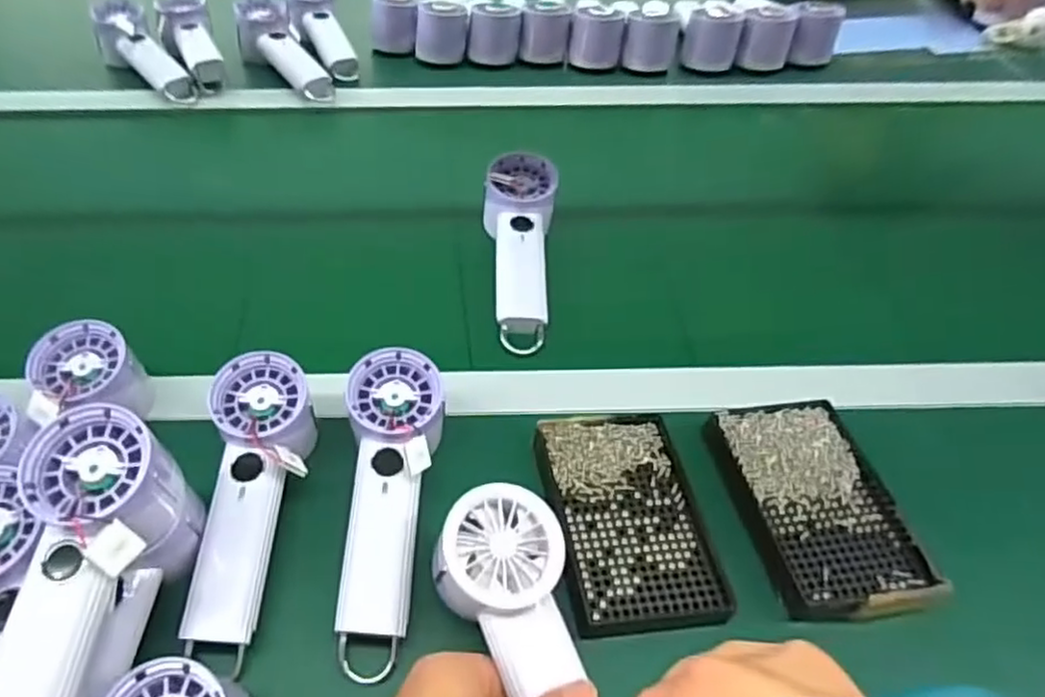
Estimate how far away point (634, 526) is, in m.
0.42
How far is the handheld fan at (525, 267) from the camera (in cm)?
59.5
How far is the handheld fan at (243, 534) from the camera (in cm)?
41.8
